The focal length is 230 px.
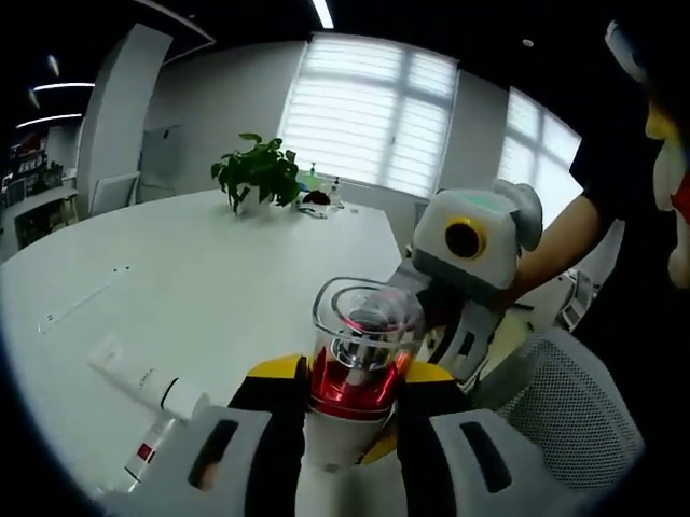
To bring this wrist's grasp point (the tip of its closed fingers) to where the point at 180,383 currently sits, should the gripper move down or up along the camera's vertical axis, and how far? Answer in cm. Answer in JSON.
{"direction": "down", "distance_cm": 7.1}

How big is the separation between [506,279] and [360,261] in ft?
1.752

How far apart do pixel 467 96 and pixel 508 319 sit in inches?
104.10

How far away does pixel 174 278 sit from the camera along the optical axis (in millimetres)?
340

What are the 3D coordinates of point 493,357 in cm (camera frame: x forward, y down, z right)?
(152.1, 84.2, 121.4)

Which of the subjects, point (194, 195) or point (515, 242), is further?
point (194, 195)

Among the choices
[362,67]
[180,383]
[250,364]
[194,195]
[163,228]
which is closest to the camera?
[180,383]

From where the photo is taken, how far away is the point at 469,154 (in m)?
2.068

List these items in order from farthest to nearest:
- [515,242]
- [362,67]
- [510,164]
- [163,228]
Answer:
[510,164]
[362,67]
[163,228]
[515,242]

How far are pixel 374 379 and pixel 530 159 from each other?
3207 millimetres

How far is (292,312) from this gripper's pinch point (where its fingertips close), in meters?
0.253

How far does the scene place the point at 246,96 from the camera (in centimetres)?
195.5

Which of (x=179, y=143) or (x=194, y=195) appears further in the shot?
(x=179, y=143)

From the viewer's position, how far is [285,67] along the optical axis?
184.5cm

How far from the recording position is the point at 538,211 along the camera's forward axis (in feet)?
0.346

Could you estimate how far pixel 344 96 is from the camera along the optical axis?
2007 mm

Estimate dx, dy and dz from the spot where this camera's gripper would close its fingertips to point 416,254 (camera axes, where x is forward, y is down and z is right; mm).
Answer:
(39, -53, 52)

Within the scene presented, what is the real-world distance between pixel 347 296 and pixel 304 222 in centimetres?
87.9

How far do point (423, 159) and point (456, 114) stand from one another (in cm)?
69.7

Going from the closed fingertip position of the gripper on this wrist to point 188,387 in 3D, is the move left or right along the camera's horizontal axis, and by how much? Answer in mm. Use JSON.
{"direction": "left", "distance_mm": 152}

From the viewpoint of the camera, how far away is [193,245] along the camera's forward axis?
0.487 meters

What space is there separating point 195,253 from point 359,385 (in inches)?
20.89

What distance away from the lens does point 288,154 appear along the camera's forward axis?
0.974m

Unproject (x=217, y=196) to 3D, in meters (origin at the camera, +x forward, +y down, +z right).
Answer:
(1.108, -0.350, -0.757)

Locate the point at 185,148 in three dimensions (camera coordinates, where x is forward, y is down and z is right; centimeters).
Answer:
(213.3, -142.8, -213.3)

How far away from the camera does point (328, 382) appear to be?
0.080 m
